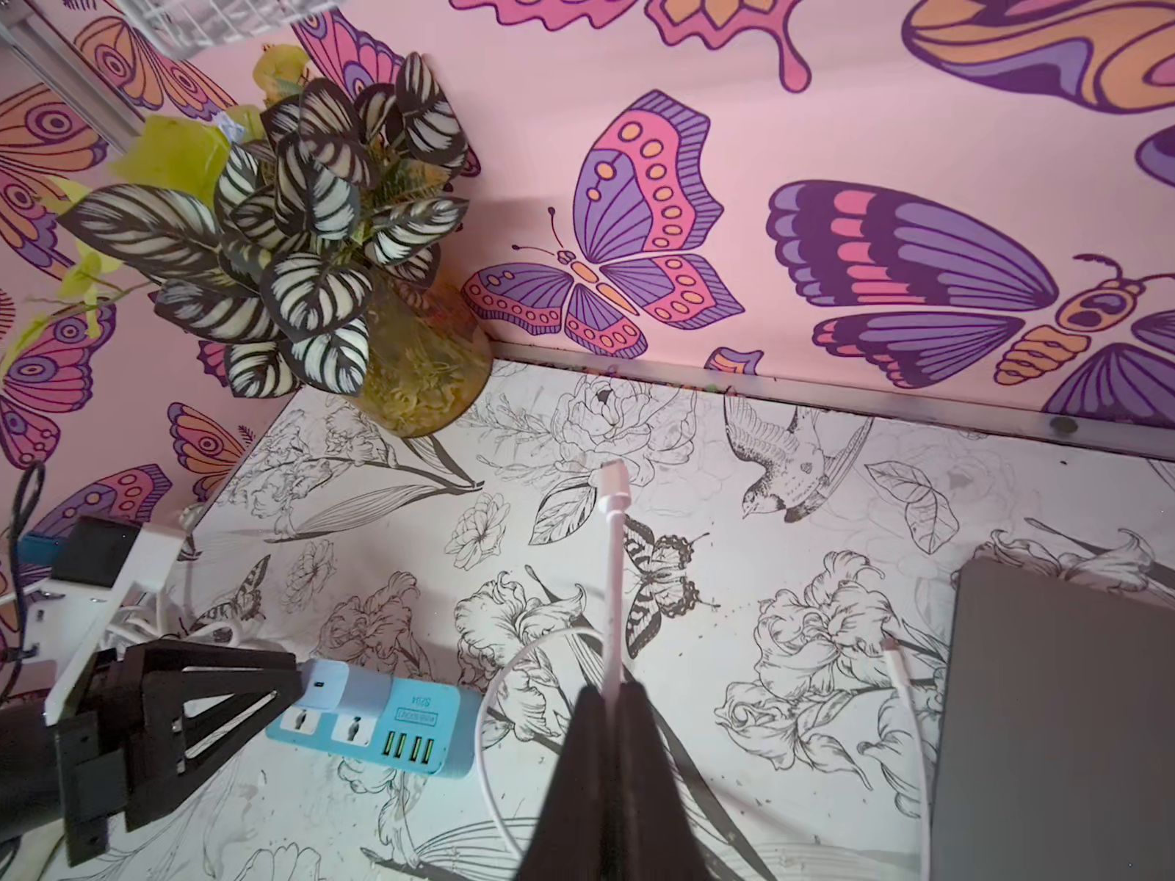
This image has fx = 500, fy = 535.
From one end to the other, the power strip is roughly 109 mm.
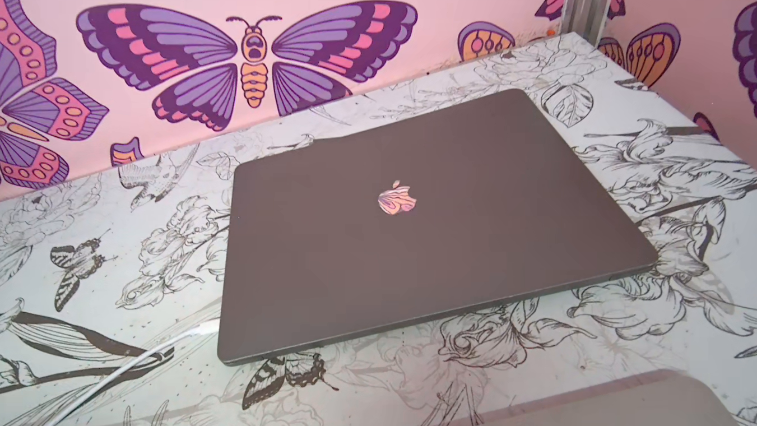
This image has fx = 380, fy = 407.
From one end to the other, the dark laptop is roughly 303 mm.
